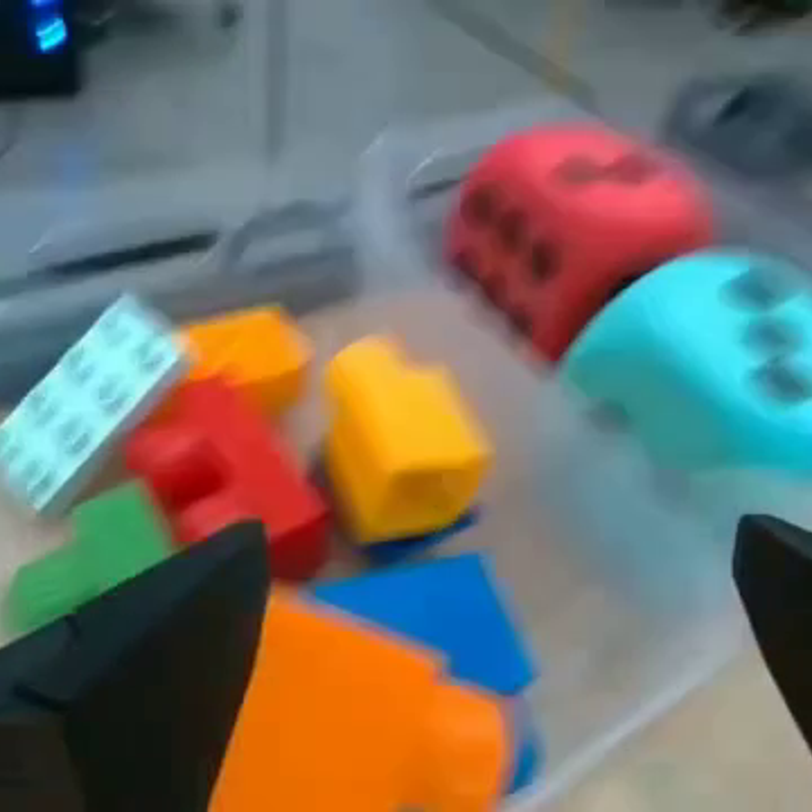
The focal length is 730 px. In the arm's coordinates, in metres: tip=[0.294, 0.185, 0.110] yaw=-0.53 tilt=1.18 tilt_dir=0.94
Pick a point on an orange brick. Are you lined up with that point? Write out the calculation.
Orange brick: pixel (368, 722)
Where the gripper would land if it went straight down: (412, 711)
Offset right in the image ≈ -0.008 m
Offset up in the image ≈ -0.002 m
Image right, in the arm's axes = (cos(yaw), sin(yaw)) = (cos(-0.53), sin(-0.53)) = (0.863, -0.506)
Image up, in the arm's axes = (-sin(yaw), cos(yaw)) = (0.506, 0.863)
Move = offset right · image right + offset up · image up = -0.008 · (0.863, -0.506) + (-0.002) · (0.506, 0.863) = (-0.008, 0.002) m
Goal = tip + move = (0.294, 0.185) + (-0.008, 0.002) = (0.286, 0.187) m
Length of the move = √((-0.008)² + 0.002²) = 0.008 m
Lined up (within 0.02 m)? 0.008 < 0.02, so yes
